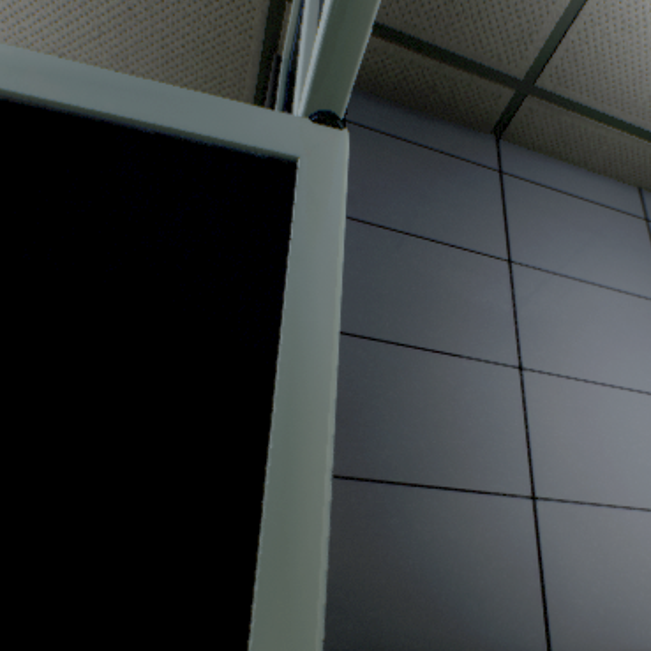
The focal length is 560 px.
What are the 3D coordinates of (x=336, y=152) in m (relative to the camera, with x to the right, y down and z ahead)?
(0.03, -0.29, 1.02)

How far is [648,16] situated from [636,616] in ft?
7.03

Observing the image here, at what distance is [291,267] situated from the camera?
0.88 metres

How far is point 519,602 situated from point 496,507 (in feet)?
0.96

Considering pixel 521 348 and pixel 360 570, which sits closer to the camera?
pixel 360 570

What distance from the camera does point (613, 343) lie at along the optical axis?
217 centimetres

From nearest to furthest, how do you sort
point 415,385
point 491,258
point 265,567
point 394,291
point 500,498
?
1. point 265,567
2. point 500,498
3. point 415,385
4. point 394,291
5. point 491,258

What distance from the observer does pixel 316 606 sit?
2.07 ft

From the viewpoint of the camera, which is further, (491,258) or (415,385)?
(491,258)

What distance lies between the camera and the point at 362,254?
2.06m

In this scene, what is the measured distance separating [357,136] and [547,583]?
5.90 feet

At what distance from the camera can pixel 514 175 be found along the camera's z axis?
2523mm

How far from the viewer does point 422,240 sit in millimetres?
2174

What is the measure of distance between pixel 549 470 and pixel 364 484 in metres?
0.67

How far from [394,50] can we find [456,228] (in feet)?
2.36

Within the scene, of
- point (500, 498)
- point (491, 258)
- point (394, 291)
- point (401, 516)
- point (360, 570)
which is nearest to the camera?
point (360, 570)

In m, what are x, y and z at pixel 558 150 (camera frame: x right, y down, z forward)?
(1.09, -0.80, 2.63)

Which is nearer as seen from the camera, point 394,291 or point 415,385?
point 415,385

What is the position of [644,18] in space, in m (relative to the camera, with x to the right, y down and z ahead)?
(1.19, -1.12, 2.12)

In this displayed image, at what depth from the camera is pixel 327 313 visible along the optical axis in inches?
33.4

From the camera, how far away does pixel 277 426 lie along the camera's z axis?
2.44ft

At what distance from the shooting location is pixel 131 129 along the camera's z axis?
0.99m

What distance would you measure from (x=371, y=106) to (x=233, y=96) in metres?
0.58
